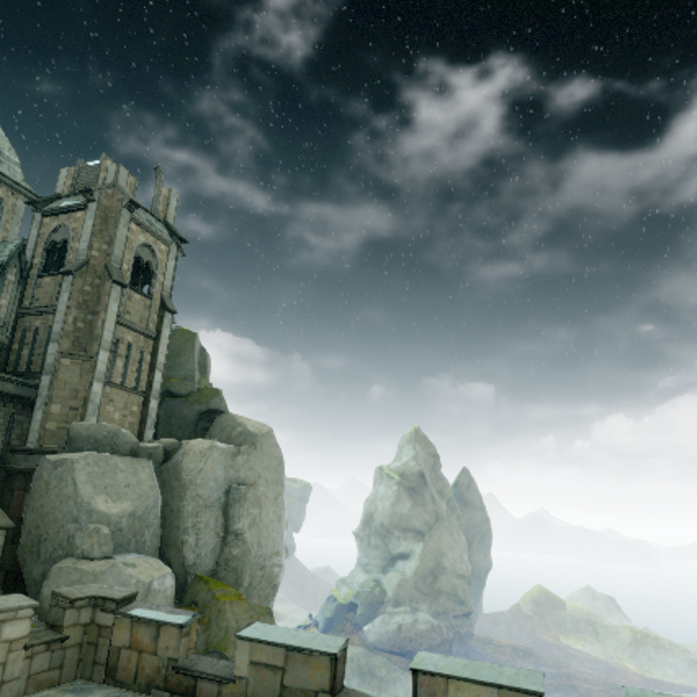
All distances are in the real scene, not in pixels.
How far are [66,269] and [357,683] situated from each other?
50097 mm

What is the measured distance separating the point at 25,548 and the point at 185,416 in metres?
12.1

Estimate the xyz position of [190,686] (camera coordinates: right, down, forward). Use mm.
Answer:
(-3388, 7280, 10859)

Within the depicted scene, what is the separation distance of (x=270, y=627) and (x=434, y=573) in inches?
2390

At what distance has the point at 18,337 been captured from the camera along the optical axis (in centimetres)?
2804

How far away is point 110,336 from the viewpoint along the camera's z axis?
89.7 ft

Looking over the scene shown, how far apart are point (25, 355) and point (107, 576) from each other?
1380cm

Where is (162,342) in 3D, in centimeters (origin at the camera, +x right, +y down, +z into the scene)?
(-1103, -20, 3102)

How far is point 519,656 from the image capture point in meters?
65.2

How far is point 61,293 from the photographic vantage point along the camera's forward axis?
27.0 meters

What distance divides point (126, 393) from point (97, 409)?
2.68 metres

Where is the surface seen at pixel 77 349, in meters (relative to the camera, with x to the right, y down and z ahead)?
(-13.90, 0.16, 26.79)

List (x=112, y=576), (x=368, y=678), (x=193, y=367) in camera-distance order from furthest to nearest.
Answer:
(x=368, y=678)
(x=193, y=367)
(x=112, y=576)

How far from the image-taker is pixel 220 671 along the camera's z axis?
10.9 m

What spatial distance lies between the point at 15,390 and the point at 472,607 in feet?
198

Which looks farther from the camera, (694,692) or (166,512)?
(694,692)

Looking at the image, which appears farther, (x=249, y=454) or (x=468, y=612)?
(x=468, y=612)

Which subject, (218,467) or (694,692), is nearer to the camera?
(218,467)

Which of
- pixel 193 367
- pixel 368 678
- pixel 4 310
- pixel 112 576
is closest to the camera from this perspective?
pixel 112 576

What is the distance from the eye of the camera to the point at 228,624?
22.2 meters

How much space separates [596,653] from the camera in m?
73.5

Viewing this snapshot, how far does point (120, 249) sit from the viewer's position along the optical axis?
95.0 ft

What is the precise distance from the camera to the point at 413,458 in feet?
248
